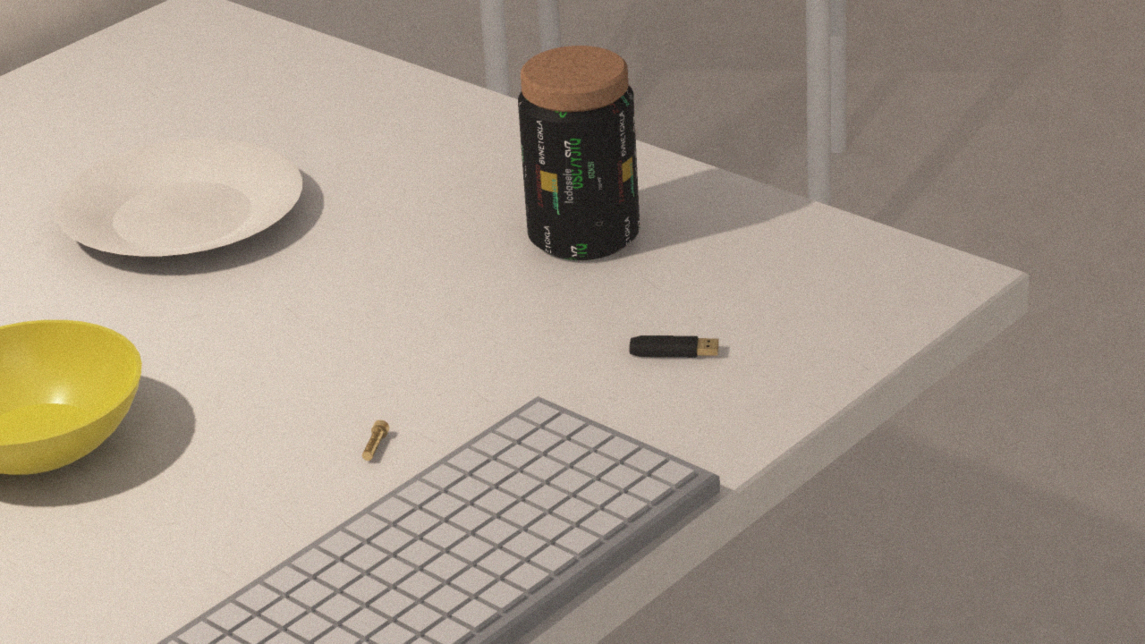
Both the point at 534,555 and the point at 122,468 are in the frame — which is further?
the point at 122,468

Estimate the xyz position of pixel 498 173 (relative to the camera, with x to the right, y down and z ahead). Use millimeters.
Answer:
(-49, -98, 1692)

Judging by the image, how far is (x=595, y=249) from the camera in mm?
1576

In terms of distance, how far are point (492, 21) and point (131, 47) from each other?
44.85 inches

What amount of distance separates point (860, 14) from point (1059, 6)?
0.29 metres

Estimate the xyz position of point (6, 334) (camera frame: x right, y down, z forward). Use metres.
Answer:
(-0.324, 0.007, 1.472)

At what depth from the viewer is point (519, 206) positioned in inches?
65.00

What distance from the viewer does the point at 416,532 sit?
132.0 centimetres

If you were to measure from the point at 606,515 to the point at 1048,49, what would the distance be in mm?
2505

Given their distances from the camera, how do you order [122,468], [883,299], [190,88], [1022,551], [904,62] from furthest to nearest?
[904,62], [1022,551], [190,88], [883,299], [122,468]

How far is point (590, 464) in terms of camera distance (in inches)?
53.72

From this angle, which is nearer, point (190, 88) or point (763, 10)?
point (190, 88)

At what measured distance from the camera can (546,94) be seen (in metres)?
1.53

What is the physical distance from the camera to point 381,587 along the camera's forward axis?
1282 millimetres

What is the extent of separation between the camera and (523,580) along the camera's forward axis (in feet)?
4.20

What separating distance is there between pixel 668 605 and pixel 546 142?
3.796 feet

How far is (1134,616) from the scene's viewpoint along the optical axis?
101.03 inches

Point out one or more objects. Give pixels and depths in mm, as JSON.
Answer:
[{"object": "jar", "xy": [579, 152], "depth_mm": 1541}]
